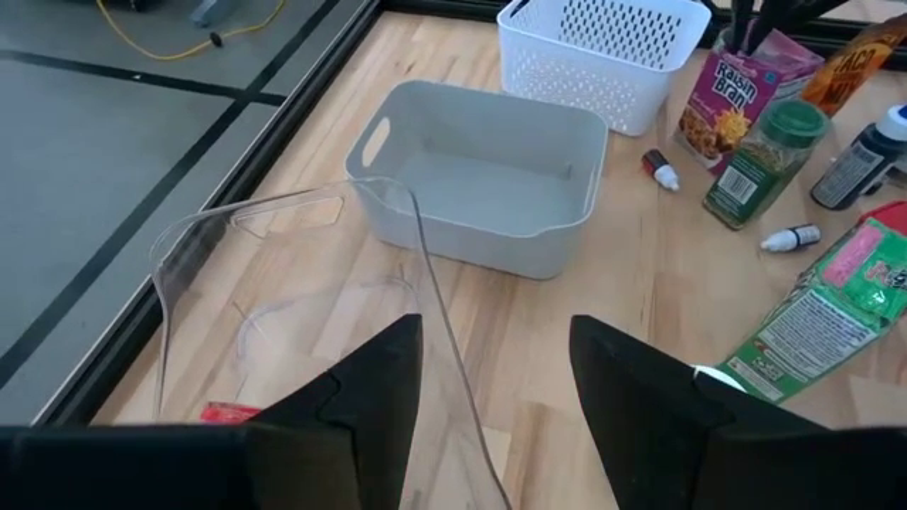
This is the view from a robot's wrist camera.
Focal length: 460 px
The grey bin seen at (496, 155) stays where it is. Does the green packet need to be moved left or right to reach it?
A) left B) right
A)
In the frame, which way do you look from the green packet to find the grey bin seen at (496, 155): down or up?
A) up B) down
A)
How does the grey bin seen at (496, 155) compare with the green packet in distance from the camera? Choose closer or farther.
A) farther B) closer
A)
